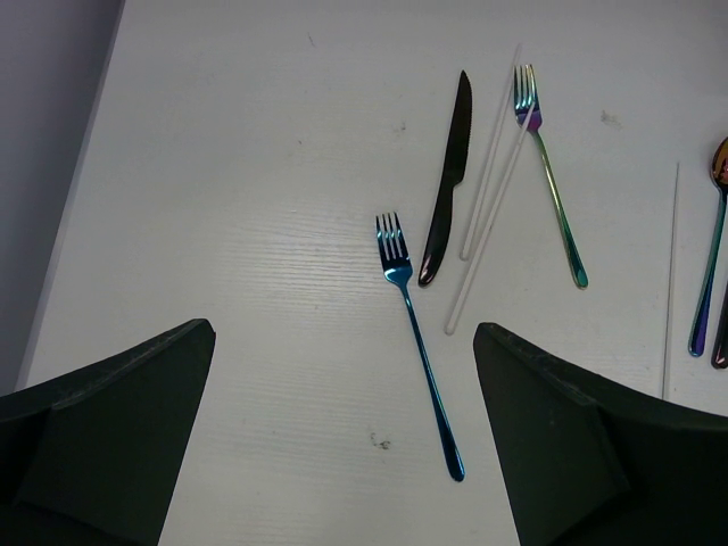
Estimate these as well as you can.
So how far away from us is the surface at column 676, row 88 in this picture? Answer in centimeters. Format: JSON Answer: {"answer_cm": 41.7}
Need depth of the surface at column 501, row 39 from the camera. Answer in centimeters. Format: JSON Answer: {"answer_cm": 43.2}
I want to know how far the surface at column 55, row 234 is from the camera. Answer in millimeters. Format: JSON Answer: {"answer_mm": 390}
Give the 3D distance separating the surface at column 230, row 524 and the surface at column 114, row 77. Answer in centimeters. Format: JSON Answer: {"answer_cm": 40.9}
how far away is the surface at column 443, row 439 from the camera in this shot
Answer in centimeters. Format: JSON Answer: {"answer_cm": 33.7}
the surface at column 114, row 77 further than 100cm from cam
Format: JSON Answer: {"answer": false}
